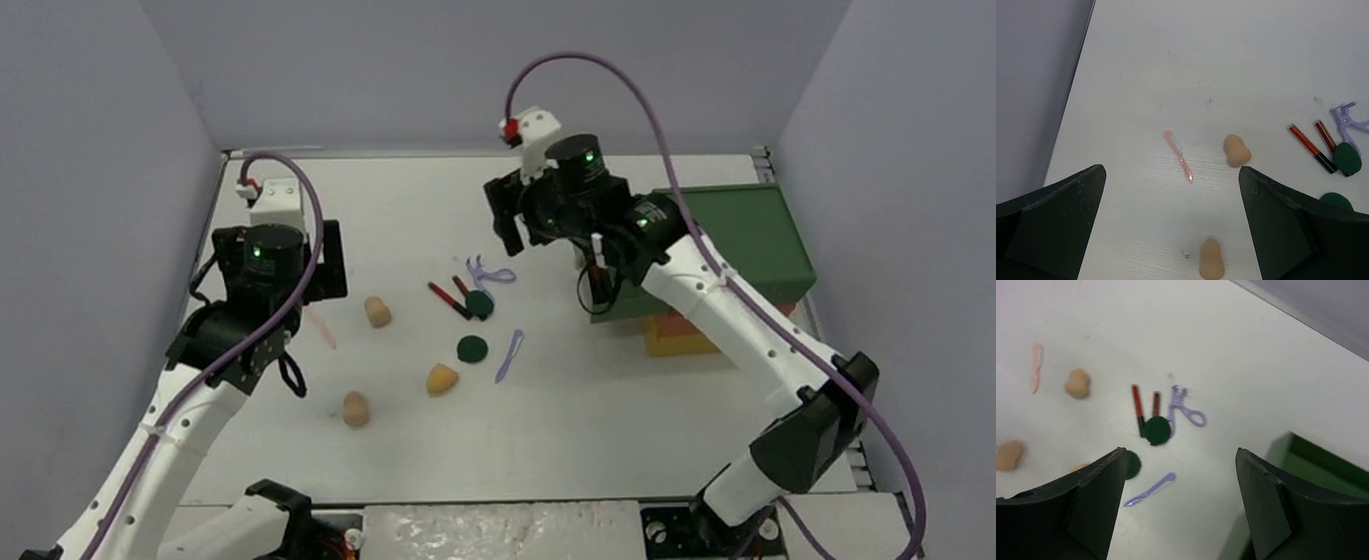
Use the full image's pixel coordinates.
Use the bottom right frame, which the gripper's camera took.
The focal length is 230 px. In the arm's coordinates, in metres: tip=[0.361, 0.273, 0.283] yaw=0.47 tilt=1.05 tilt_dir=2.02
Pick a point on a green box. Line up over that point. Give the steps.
Green box: at (1313, 458)
Spot straight below the gripper: (1179, 460)
Offset right in the picture ≈ 0.156 m
Offset up in the picture ≈ -0.002 m
Picture right, in the arm's axes = (cos(yaw), sin(yaw)) = (cos(0.47), sin(0.47)) = (0.892, 0.453)
Picture up, in the arm's axes = (-sin(yaw), cos(yaw)) = (-0.453, 0.892)
Move = offset right × picture right + offset up × picture up = 0.156 × (0.892, 0.453) + (-0.002) × (-0.453, 0.892) = (0.140, 0.069) m
Target = tip + move = (0.361, 0.273) + (0.140, 0.069) = (0.501, 0.342) m
Distance to move = √(0.140² + 0.069²) = 0.156 m
Already lined up (within 0.02 m)? 0.156 ≥ 0.02, so no
